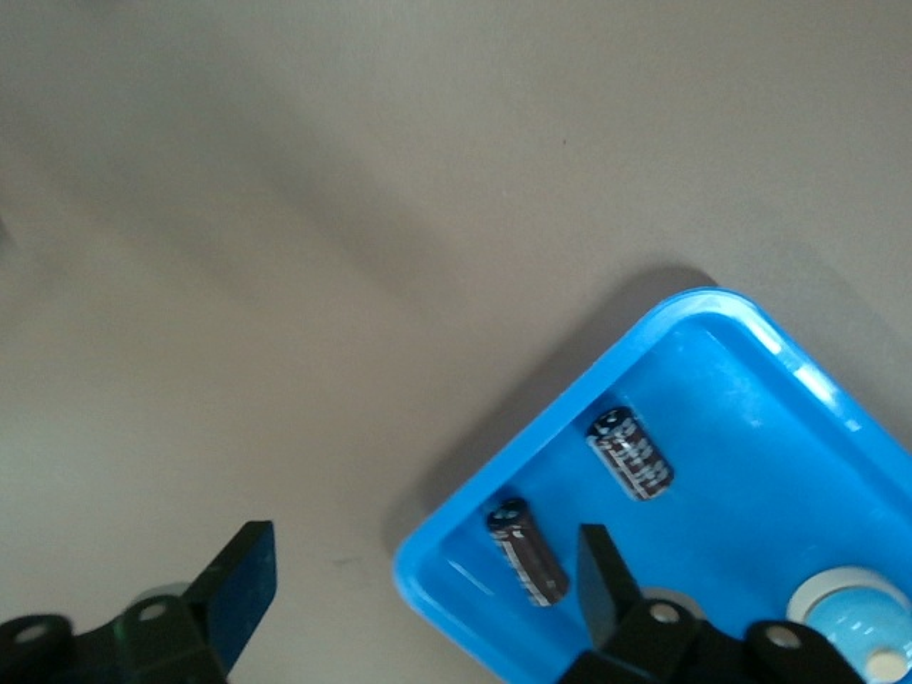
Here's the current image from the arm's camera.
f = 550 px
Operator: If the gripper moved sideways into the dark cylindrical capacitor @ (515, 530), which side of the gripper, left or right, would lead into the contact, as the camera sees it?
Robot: right
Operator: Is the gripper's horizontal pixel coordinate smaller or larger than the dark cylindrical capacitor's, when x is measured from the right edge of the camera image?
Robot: larger
